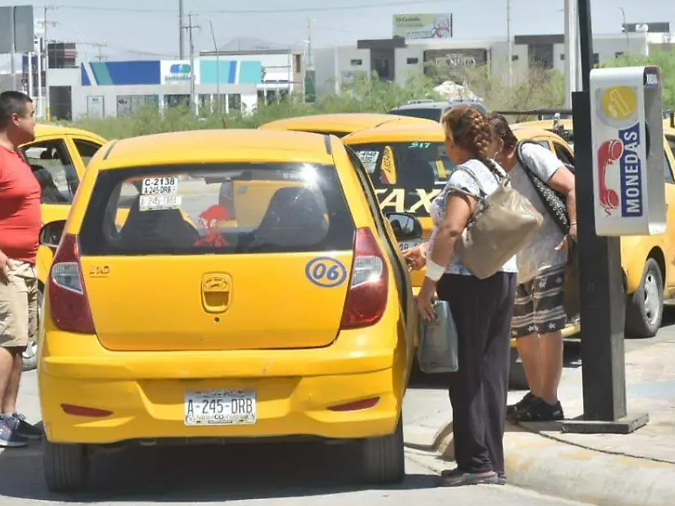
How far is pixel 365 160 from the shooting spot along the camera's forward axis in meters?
12.4

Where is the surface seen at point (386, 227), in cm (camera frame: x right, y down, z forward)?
(26, -14, 910)

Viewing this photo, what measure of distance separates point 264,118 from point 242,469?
5456cm

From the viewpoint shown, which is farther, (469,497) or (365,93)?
(365,93)

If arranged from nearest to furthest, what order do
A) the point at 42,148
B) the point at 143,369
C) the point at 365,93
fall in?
the point at 143,369 → the point at 42,148 → the point at 365,93

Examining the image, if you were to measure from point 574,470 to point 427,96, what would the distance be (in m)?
66.1

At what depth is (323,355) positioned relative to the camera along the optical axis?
749cm

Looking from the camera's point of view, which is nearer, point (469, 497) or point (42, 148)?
point (469, 497)

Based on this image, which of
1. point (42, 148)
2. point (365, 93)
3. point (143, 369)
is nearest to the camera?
point (143, 369)

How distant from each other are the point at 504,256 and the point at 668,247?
593 centimetres

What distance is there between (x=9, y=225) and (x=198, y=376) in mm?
2317

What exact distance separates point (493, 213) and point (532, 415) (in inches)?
65.7

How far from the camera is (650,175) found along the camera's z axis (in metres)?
8.37

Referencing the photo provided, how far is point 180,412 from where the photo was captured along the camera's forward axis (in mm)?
7425

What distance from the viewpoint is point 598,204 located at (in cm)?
838

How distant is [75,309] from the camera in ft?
24.8

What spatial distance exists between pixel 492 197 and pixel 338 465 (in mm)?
1676

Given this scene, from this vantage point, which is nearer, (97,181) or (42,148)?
(97,181)

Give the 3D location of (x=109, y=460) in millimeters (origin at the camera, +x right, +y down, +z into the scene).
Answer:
(-1170, 1065, 8667)

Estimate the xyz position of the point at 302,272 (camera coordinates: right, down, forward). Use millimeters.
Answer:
(-154, 86, 7570)

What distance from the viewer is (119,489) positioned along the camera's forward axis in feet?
26.2

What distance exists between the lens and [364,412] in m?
7.53

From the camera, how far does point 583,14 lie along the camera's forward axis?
335 inches
